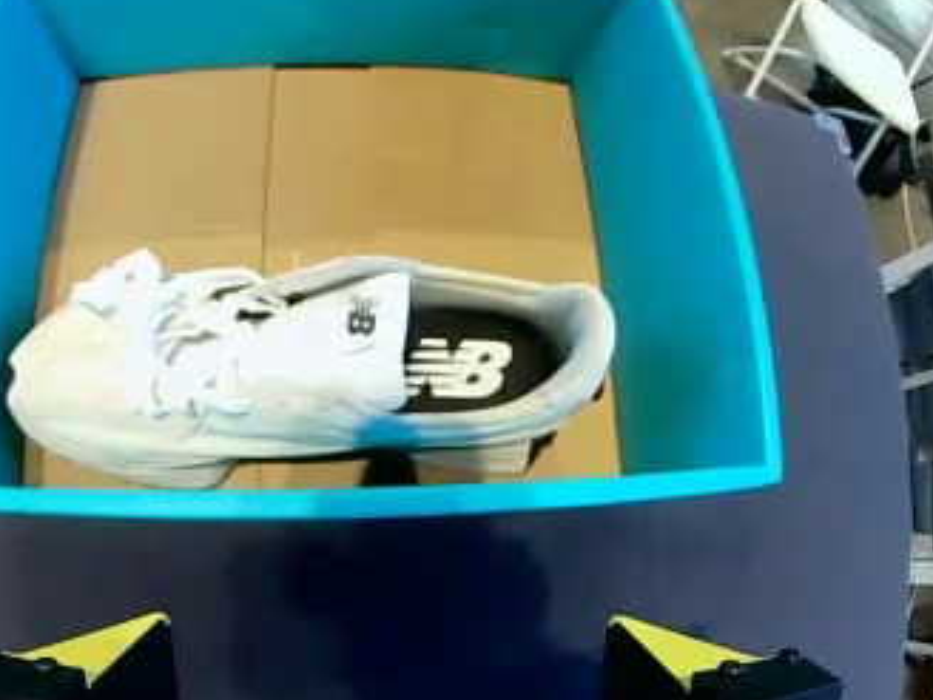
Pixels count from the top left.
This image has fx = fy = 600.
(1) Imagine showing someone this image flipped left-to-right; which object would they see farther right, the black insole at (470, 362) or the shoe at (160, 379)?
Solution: The shoe.
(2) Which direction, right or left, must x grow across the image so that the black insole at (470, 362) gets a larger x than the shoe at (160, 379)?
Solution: Right.
